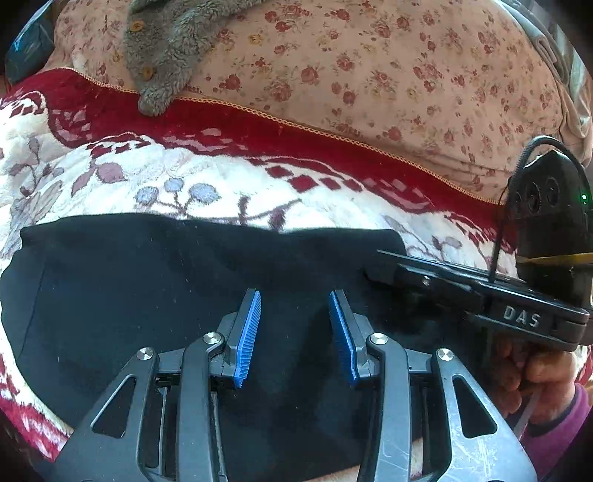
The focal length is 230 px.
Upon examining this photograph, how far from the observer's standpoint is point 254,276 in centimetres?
12.7

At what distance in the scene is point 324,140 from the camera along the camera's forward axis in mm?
310

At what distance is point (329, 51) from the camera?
25.3cm

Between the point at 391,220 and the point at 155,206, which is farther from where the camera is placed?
the point at 391,220

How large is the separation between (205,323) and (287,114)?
0.307 metres

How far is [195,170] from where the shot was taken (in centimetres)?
20.3

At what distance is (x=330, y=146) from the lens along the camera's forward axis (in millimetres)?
305

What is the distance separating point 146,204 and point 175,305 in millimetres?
106

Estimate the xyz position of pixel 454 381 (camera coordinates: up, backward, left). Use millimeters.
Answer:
(-46, -51, -54)

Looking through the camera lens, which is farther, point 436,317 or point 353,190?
point 353,190

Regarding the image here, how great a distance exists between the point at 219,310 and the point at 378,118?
0.342 m

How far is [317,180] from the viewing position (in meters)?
0.242

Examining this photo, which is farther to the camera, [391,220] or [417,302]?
[391,220]

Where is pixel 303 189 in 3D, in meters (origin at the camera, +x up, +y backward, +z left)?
(0.053, -0.225, -0.010)

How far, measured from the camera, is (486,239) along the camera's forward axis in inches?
11.50

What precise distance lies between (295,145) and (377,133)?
0.448 feet

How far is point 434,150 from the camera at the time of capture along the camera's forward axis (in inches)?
12.34
